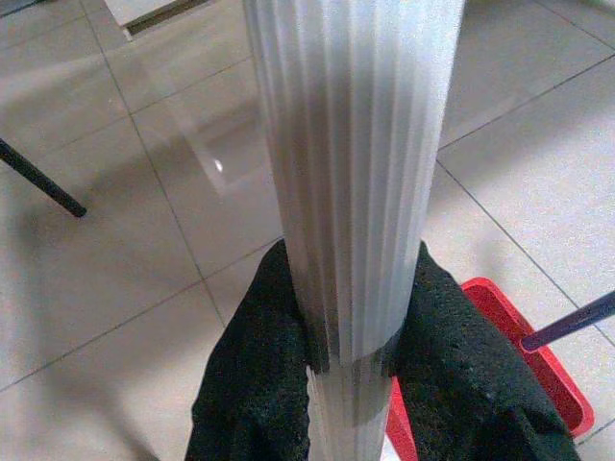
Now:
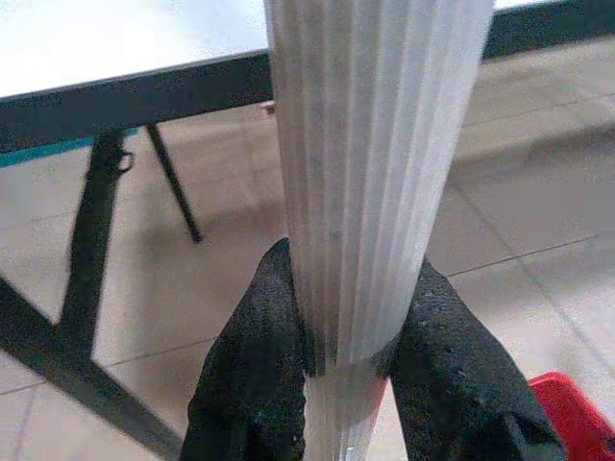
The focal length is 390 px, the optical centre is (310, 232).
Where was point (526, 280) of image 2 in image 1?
[444, 179]
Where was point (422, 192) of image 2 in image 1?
moved
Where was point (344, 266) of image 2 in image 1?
moved
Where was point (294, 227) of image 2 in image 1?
moved
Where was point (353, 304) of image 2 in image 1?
moved
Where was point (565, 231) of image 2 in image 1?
[481, 112]
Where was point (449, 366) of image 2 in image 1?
on the gripper
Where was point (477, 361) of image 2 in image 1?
on the gripper
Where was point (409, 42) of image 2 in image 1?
moved
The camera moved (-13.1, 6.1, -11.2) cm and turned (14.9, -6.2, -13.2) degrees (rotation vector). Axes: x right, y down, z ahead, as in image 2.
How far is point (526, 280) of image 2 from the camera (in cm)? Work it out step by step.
Same point in image 1: (444, 179)
Lens distortion: small
With the camera's turn undone = (444, 179) rotated by (-14.9, 6.2, 13.2) degrees = (492, 319)
Disparity in y = 319 - 280 = 39 px
Pixels from centre = 319 - 232 = 87 px
Depth = (focal length * move down - pixels from centre * move ahead) / disparity = (390 * 6.1 - 87 * (-11.2)) / 39 = (2379 - (-974.4)) / 39 = 3353.4 / 39 = 86.0 cm
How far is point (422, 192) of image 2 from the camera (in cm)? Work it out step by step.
Same point in image 1: it moved, so can't triangulate
Estimated depth ≈ 5.3 cm
